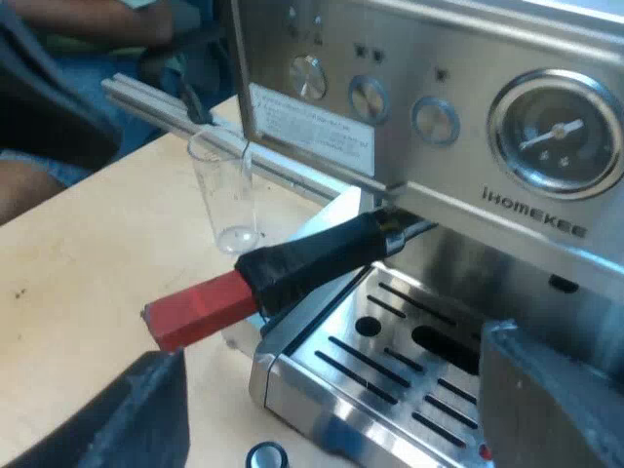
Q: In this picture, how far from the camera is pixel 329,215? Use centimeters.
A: 52.7 cm.
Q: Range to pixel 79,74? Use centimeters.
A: 104.6 cm.
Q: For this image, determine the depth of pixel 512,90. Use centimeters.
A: 19.6 cm.
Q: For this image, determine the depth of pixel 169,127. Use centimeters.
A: 72.7 cm.
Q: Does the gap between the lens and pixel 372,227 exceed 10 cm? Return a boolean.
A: True
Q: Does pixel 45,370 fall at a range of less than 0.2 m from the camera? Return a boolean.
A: False
